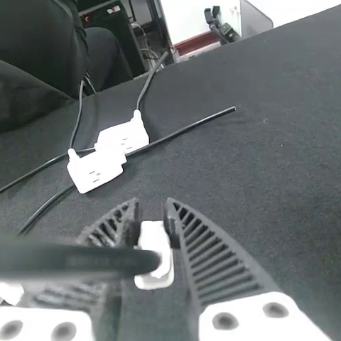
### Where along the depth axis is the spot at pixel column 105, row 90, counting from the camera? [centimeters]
43.7 cm

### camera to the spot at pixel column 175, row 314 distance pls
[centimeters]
23.1 cm

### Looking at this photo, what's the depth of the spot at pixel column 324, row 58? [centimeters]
34.7 cm

